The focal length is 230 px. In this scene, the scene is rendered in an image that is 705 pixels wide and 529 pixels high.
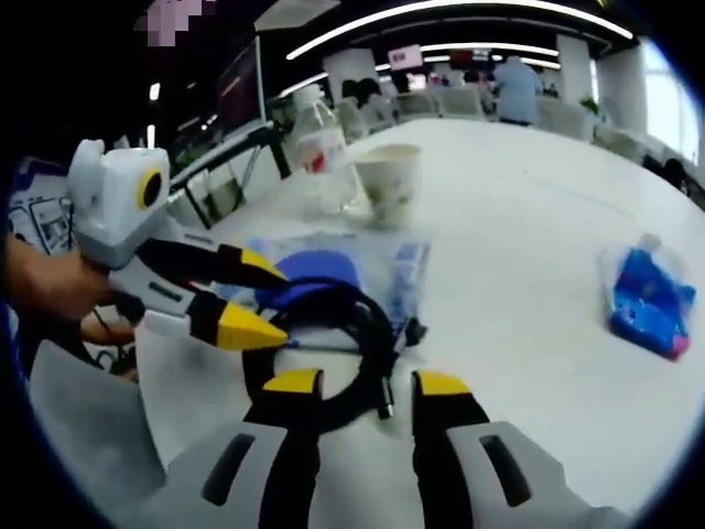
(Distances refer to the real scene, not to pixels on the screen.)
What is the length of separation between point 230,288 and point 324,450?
0.631 ft

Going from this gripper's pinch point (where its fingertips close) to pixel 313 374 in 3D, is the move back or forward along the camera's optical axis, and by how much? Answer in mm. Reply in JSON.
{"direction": "back", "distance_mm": 29}

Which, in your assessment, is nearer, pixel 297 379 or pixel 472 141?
pixel 297 379

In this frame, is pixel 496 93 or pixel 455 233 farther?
pixel 496 93

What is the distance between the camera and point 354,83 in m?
2.022

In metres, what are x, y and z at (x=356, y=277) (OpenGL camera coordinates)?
(-0.005, -0.008, -0.198)

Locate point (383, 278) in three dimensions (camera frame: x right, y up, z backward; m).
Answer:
(0.017, -0.008, -0.186)

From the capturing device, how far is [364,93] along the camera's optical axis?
1.999m

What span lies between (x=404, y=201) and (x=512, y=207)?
146mm

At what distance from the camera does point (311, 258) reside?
23.1 cm

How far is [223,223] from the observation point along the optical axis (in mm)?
425

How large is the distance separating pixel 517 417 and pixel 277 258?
0.263 m

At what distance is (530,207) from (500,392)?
0.237m

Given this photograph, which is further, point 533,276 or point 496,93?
point 496,93

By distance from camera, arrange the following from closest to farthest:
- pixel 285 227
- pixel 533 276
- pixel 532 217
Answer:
pixel 533 276
pixel 532 217
pixel 285 227

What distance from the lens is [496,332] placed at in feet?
0.458

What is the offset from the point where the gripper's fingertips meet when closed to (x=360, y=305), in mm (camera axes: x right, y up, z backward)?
(-12, 29, -32)

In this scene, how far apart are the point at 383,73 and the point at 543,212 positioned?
5.078 metres

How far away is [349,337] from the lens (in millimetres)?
158

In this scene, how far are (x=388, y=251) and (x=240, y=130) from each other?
58.8cm

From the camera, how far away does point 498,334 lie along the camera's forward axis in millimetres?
138

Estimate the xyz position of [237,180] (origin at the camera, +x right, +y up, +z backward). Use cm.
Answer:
(-99.4, 70.0, -157.0)

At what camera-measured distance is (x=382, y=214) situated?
24.4 cm

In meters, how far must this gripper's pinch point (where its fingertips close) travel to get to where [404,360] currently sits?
0.024

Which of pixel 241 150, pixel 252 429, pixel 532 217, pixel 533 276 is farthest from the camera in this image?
pixel 241 150

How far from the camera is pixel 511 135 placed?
0.518m

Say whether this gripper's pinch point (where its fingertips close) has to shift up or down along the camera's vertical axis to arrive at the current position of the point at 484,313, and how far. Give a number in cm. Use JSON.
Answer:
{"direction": "up", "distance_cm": 2.2}
